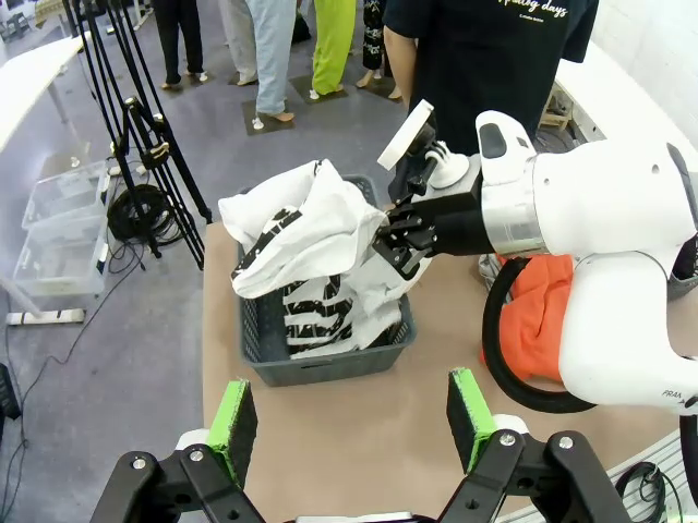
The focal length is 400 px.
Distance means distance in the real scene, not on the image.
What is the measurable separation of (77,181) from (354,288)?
7.062 ft

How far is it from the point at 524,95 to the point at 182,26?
2.470m

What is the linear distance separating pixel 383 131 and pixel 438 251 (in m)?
2.075

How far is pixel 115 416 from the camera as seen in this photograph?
128.5 cm

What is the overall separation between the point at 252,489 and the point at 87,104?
322.7 cm

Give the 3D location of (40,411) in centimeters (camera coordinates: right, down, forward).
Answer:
(-133.1, 64.4, 124.2)

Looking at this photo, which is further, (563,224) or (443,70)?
(443,70)

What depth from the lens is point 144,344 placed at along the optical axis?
147.2 centimetres

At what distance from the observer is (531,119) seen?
85.5 centimetres

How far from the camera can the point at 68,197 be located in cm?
187.7

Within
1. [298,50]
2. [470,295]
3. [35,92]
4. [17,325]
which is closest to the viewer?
[470,295]

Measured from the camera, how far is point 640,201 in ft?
0.700

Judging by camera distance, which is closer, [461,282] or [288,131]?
[461,282]

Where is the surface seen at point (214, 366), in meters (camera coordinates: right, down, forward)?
(-0.209, 0.162, 0.575)

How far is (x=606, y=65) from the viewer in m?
1.352

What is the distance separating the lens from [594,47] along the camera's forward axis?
1.474m

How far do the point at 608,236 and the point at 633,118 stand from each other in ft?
4.317

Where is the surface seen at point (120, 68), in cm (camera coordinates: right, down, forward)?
(-201.2, -172.1, 276.8)

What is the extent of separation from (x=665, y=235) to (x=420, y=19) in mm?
658

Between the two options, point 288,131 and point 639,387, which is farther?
point 288,131

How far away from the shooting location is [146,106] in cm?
106.1

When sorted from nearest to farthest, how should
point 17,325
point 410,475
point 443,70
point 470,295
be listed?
point 410,475 → point 470,295 → point 443,70 → point 17,325

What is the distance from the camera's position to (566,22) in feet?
2.032
